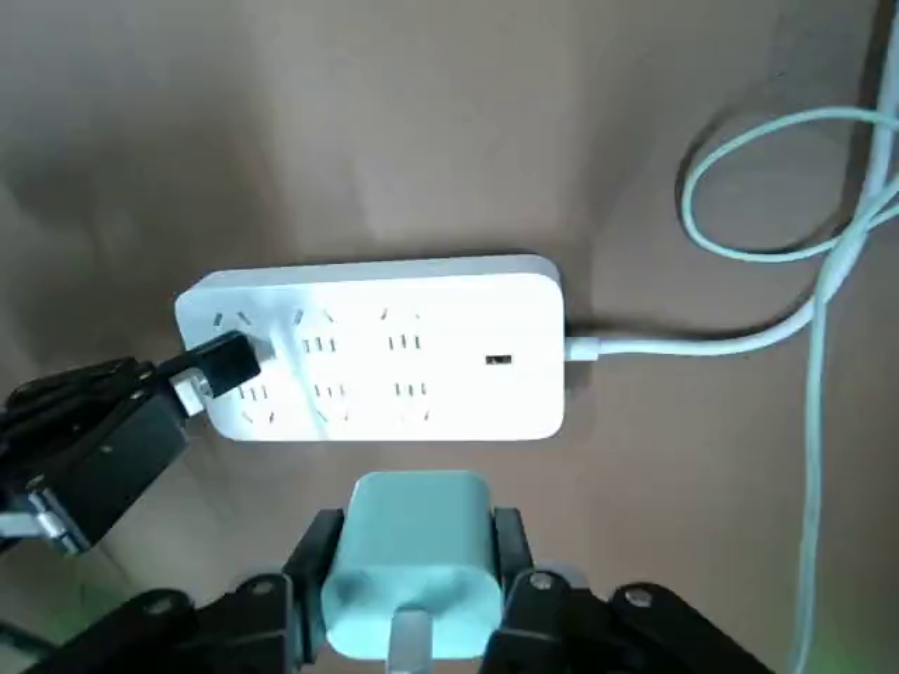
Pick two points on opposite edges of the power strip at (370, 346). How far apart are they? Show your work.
Physical span ≈ 9.0 cm
Opposite edges: (370, 263), (370, 440)
Span in the image = 440 − 263 = 177 px
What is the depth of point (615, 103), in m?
0.225
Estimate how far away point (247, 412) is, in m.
0.278
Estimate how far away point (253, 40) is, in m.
0.227
